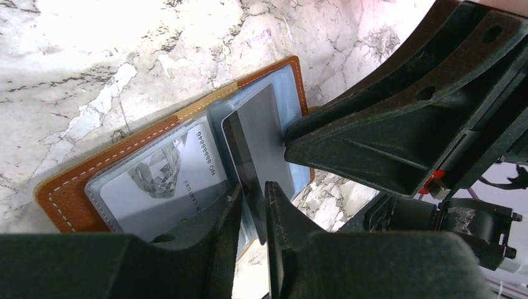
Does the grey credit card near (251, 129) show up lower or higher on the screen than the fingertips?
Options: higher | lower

higher

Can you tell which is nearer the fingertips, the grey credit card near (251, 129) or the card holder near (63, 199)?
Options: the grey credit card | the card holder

the grey credit card

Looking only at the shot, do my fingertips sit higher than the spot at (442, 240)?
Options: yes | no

yes

